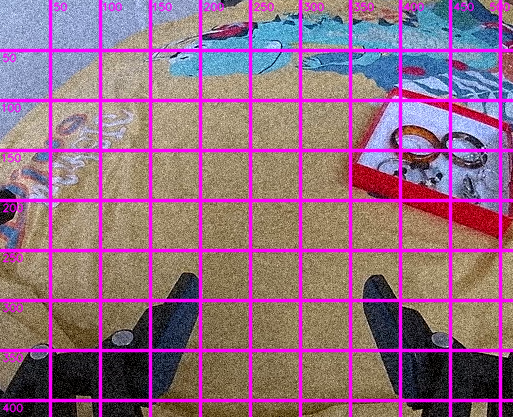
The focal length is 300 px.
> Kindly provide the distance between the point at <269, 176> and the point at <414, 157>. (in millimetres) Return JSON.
{"answer_mm": 195}
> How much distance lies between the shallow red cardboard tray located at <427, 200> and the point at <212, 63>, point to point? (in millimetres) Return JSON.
{"answer_mm": 595}
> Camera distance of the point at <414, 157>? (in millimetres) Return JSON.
{"answer_mm": 357}
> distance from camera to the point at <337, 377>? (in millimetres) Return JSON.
{"answer_mm": 214}
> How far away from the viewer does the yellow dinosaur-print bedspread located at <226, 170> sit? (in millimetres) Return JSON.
{"answer_mm": 400}
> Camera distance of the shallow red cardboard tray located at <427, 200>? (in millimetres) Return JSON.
{"answer_mm": 296}
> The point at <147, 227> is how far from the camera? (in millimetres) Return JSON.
{"answer_mm": 346}
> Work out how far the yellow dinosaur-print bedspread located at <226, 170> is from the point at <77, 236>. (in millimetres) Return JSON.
{"answer_mm": 222}
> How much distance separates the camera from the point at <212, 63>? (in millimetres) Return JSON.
{"answer_mm": 677}
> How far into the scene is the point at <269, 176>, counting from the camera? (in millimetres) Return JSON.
{"answer_mm": 381}
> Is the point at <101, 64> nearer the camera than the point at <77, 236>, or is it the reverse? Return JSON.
{"answer": "point at <77, 236>"}
